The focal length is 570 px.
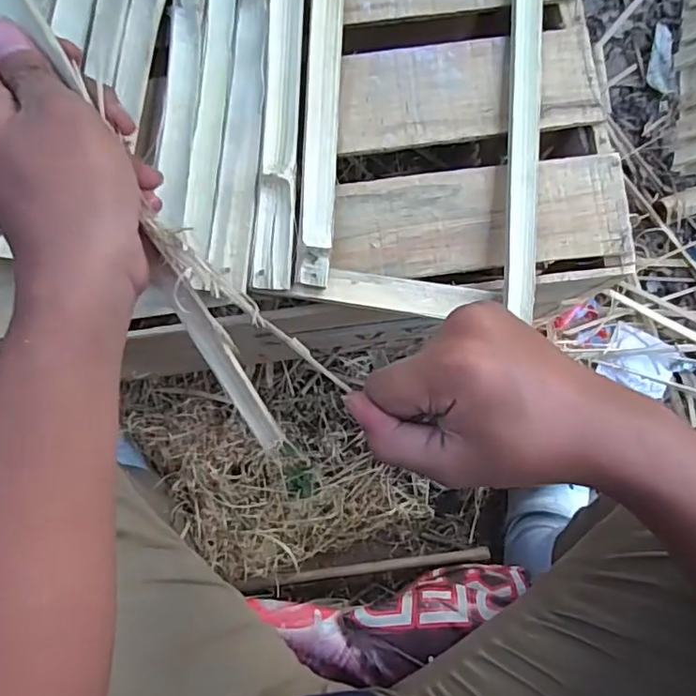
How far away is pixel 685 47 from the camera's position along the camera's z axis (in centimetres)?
84.3

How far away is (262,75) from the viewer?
1.637 ft

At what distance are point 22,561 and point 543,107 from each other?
509mm

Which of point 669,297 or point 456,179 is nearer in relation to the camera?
point 456,179

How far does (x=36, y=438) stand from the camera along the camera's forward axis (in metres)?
0.248

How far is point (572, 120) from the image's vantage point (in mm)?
501

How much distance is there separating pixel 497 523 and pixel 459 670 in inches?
14.33

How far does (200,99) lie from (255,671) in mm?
459

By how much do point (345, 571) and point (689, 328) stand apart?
0.598 meters

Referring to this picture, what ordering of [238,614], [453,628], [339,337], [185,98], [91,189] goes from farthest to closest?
[339,337], [453,628], [185,98], [238,614], [91,189]

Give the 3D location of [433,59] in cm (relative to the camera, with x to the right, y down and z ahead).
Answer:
(7.9, -25.8, 51.2)

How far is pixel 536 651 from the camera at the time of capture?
0.406 meters

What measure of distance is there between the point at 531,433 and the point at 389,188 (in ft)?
1.068

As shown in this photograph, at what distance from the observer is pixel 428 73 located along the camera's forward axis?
1.675 ft

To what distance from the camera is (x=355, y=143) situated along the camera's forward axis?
0.505 meters

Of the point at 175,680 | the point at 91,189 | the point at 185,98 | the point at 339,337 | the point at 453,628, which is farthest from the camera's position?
the point at 339,337

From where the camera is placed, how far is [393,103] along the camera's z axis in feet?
1.670

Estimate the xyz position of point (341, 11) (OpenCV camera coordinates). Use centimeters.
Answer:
(-0.3, -29.5, 50.8)

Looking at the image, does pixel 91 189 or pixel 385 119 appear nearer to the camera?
pixel 91 189

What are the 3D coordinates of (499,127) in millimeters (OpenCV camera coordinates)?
(137, -196, 504)

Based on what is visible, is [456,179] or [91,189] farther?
[456,179]

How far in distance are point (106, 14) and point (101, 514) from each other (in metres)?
0.436

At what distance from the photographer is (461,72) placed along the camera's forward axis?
1.666 feet
